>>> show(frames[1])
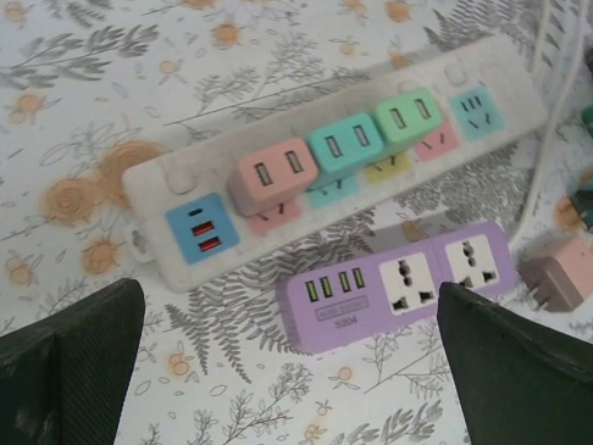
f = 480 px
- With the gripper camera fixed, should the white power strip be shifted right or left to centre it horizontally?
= left
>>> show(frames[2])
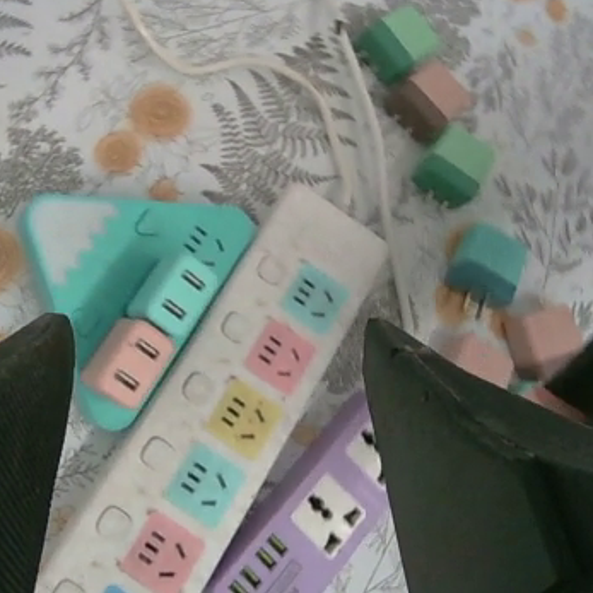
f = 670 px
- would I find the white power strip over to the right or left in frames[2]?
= left
